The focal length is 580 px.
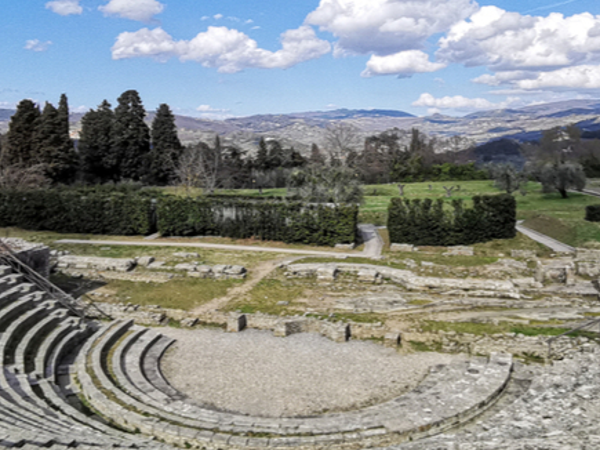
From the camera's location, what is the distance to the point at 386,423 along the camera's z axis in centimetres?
1147

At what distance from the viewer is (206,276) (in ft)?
84.0

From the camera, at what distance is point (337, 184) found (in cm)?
4007

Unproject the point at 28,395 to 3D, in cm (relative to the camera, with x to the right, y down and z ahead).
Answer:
(-581, 365, 1243)

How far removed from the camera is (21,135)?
54164 millimetres

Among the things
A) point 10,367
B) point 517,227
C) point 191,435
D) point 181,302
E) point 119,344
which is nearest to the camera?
point 191,435

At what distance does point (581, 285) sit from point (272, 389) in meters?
14.6

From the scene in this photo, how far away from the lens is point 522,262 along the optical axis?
26.5m

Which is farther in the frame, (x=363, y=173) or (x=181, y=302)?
(x=363, y=173)

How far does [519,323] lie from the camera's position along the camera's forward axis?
1833 centimetres

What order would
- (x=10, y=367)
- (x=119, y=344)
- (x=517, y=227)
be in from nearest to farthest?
(x=10, y=367)
(x=119, y=344)
(x=517, y=227)

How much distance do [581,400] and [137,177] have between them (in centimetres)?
5207

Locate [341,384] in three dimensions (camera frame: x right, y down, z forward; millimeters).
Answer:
(1052, 4029, 14448)

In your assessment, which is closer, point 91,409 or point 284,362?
point 91,409

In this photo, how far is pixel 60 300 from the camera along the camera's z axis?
19090 mm

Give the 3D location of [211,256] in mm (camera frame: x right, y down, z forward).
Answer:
(-4493, 1594, 29519)

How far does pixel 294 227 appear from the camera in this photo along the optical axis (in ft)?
108

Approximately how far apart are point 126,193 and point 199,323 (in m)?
23.3

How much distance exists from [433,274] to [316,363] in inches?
422

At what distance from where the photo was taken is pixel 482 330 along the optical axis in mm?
17848

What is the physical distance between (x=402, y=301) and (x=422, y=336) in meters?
4.04

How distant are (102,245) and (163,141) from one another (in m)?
26.9

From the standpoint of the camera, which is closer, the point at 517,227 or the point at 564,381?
the point at 564,381
